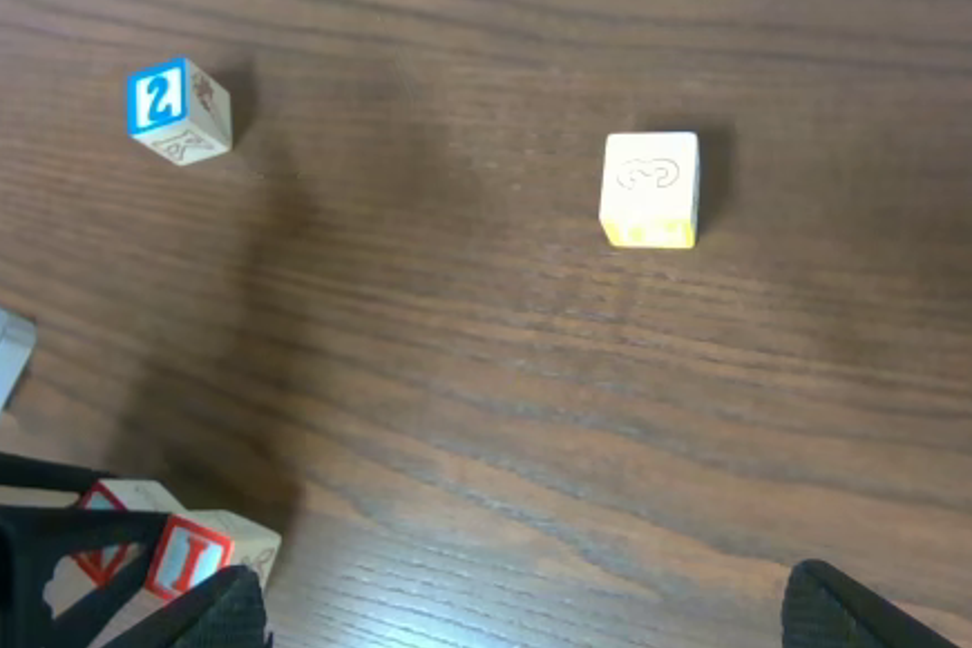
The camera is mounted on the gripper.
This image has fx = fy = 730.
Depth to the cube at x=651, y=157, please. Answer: Approximately 237 mm
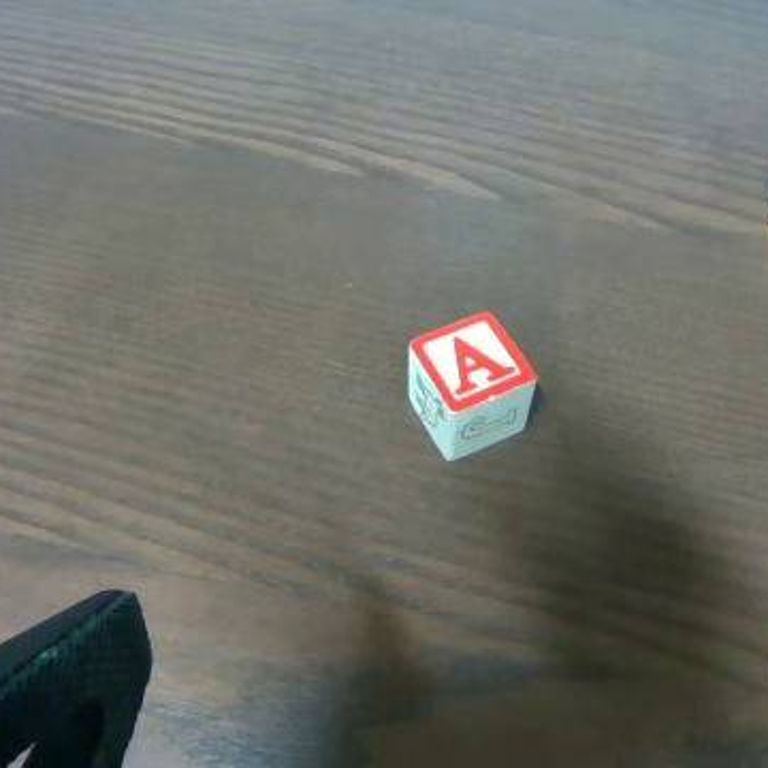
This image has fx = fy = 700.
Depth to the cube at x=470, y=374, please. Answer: Approximately 207 mm
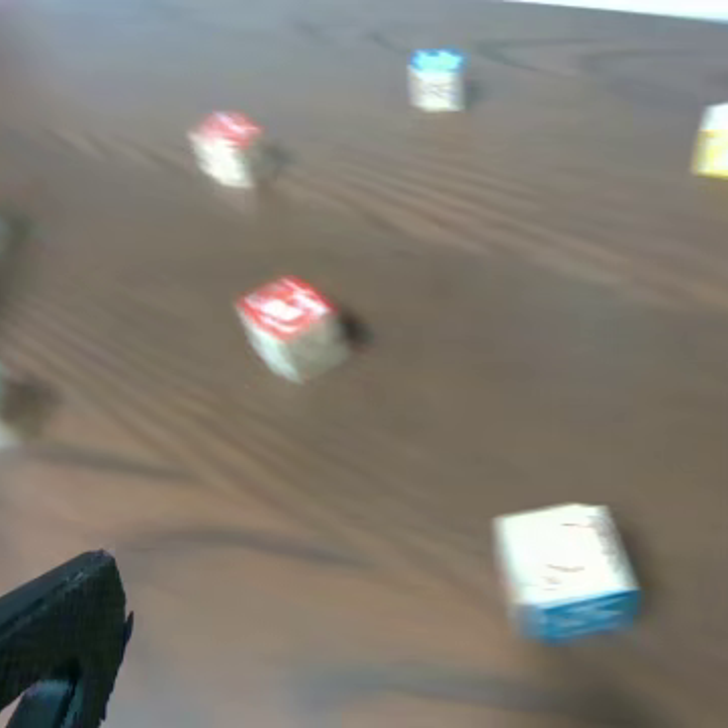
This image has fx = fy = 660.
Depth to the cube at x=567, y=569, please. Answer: Approximately 202 mm
